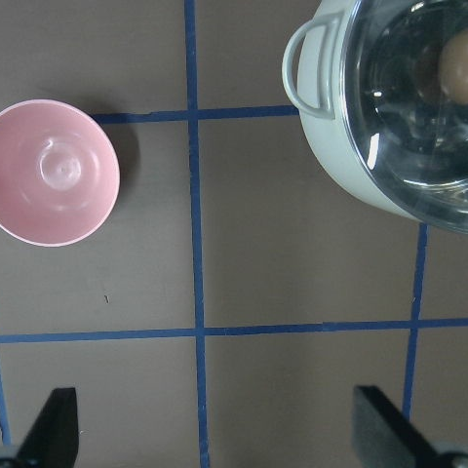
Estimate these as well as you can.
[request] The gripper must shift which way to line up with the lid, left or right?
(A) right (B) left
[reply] A
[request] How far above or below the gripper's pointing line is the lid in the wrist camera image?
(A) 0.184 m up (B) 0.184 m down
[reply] A
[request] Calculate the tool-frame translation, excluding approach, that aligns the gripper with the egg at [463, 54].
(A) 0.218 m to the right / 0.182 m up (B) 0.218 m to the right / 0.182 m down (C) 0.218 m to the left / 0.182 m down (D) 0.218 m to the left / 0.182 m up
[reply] A
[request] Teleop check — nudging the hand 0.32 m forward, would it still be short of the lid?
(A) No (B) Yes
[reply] A
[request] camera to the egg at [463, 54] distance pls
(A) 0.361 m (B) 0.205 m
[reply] A
